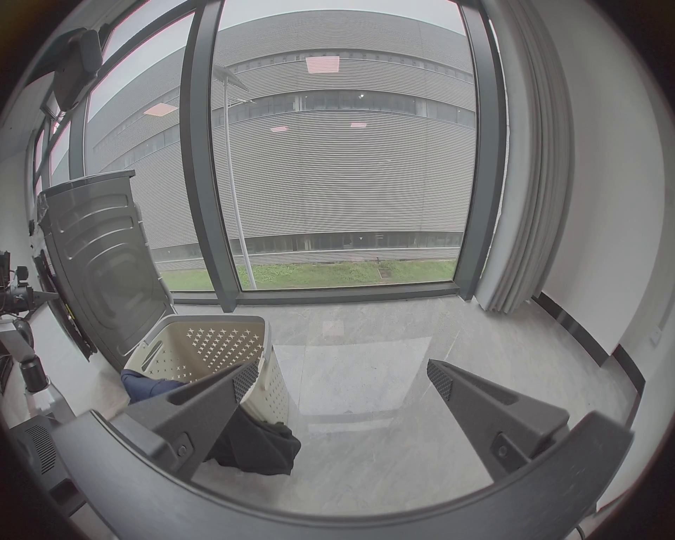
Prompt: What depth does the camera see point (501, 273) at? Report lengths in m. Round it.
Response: 0.76 meters

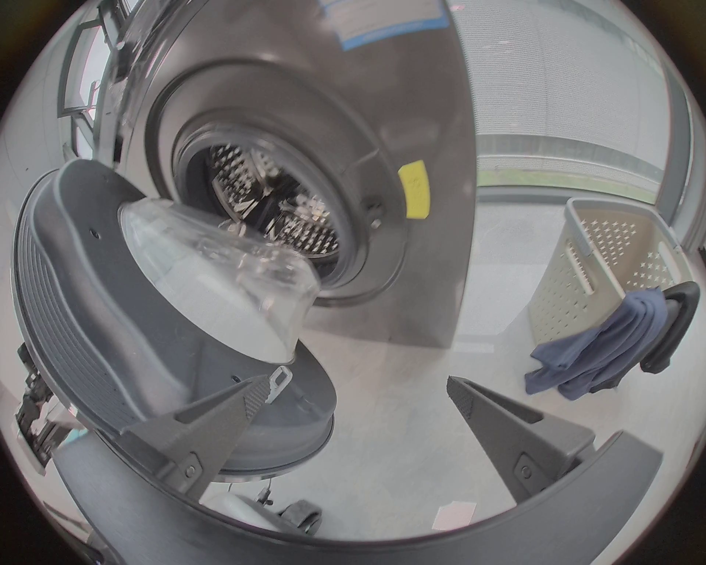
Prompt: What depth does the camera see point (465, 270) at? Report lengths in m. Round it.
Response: 0.22 meters

